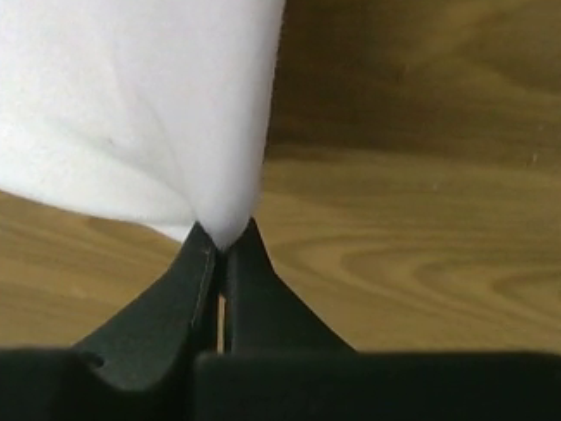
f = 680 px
| the point at 14,280 or the point at 532,219 farther away | point at 14,280 |
| 3D dist the point at 532,219 to the point at 447,106 (cm) | 3.5 |
| the point at 346,333 vs the point at 447,106 farther | point at 346,333 |
